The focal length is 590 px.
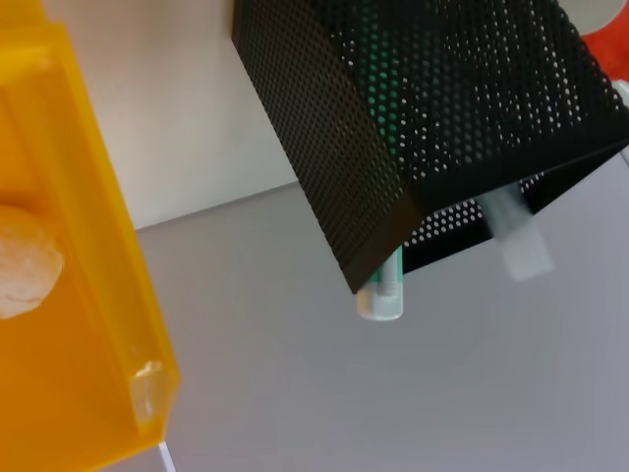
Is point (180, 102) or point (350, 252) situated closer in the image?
point (350, 252)

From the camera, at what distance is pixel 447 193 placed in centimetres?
14.6

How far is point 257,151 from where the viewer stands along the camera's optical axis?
0.33 m

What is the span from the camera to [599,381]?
395mm

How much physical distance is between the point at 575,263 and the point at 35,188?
1.142 feet

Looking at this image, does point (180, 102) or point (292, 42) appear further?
point (180, 102)

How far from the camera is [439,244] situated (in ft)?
0.72

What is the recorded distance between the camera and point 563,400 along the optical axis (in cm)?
38.5

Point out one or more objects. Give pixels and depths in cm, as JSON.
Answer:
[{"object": "paper ball", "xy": [26, 270], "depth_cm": 24.2}]

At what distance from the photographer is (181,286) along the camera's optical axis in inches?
14.20

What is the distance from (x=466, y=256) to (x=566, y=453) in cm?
13.7

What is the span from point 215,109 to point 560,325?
274mm

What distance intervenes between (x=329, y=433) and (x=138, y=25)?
24.5cm

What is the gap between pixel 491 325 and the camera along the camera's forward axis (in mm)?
394

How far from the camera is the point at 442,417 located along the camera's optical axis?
1.197ft

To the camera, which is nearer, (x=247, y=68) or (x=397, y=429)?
(x=247, y=68)

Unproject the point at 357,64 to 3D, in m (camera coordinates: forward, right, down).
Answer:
(0.156, 0.009, -0.045)

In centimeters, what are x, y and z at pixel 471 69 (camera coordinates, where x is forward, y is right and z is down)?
(16.3, 4.1, -4.6)
